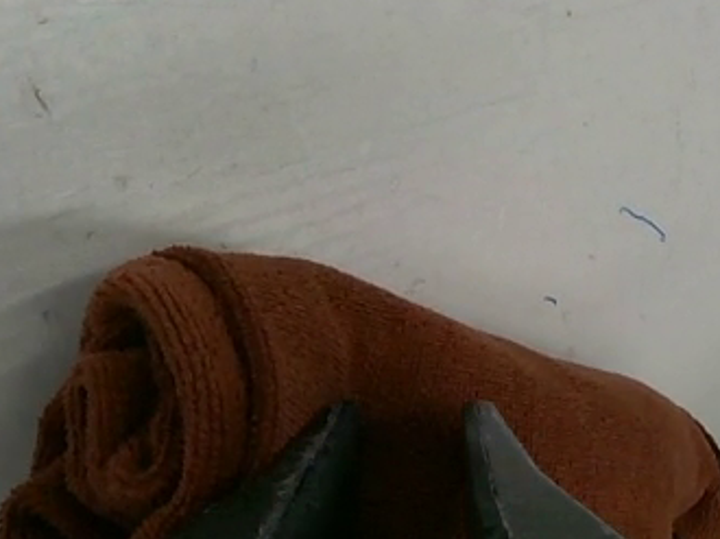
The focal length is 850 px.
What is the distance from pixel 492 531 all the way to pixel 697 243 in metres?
0.201

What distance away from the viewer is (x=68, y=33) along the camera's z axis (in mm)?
153

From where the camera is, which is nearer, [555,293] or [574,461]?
[574,461]

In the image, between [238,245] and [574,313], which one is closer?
[238,245]

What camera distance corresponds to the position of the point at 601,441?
16.9 centimetres

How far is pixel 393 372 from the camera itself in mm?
146

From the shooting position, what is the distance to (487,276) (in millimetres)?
214

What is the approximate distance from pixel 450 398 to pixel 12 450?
7.7cm

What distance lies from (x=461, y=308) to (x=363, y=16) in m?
0.073

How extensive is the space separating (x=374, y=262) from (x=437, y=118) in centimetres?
3.8

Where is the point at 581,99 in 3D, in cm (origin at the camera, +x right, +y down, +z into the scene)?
(6.1, -4.6, 22.7)

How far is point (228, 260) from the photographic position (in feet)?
0.455

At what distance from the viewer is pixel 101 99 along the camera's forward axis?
0.157 meters

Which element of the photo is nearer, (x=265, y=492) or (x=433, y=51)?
(x=265, y=492)

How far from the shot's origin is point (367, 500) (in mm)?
146

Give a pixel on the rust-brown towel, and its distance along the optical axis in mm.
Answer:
(247, 356), 132 mm

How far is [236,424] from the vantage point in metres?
0.128

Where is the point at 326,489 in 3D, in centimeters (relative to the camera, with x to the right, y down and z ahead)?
(-0.4, 2.9, 11.3)
